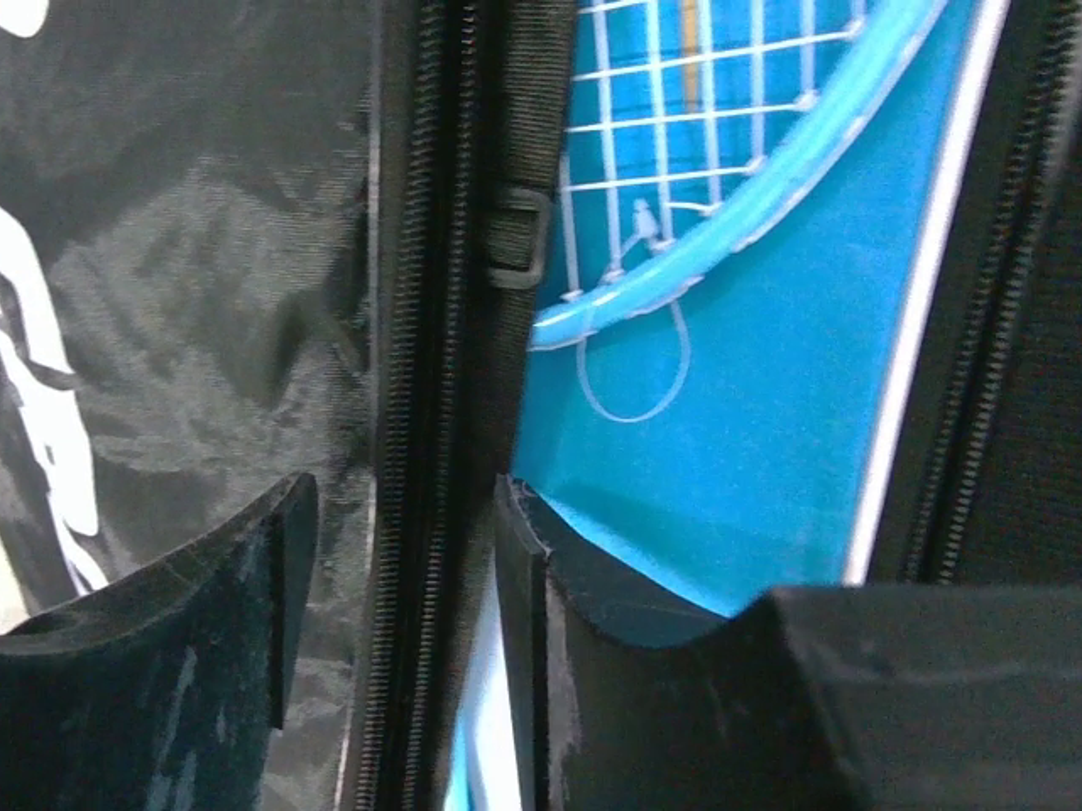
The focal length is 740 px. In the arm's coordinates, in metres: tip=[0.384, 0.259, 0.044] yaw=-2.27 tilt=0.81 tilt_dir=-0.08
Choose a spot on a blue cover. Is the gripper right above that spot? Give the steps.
Blue cover: at (753, 389)
Going straight down, the gripper lands at: (405, 494)
Error right in the picture ~ 0.060 m
Error up in the picture ~ 0.025 m
Picture right, in the arm's axes = (cos(yaw), sin(yaw)) = (cos(-2.27), sin(-2.27)) = (-0.644, -0.765)
Picture up, in the arm's axes = (-sin(yaw), cos(yaw)) = (0.765, -0.644)
Move = error right * picture right + error up * picture up = 0.060 * (-0.644, -0.765) + 0.025 * (0.765, -0.644) = (-0.020, -0.062) m
Goal = tip + move = (0.384, 0.259) + (-0.020, -0.062) = (0.364, 0.197) m
Length of the move = sqrt((-0.020)**2 + (-0.062)**2) = 0.065 m
Lined up (within 0.02 m)? 0.065 >= 0.02, so no
